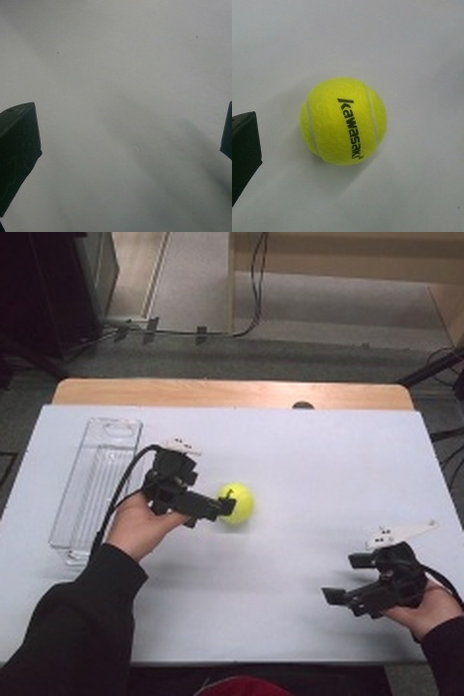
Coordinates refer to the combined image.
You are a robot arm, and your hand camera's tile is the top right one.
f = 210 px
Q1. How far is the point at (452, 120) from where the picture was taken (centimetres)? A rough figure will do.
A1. 25 centimetres

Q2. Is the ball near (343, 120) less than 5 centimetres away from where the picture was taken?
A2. nope

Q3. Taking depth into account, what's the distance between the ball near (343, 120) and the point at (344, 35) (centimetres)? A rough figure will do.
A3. 16 centimetres

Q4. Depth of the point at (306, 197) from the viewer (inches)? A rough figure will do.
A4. 6 inches

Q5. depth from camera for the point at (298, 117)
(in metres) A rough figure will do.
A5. 0.19 metres

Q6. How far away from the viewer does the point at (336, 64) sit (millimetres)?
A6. 231 millimetres

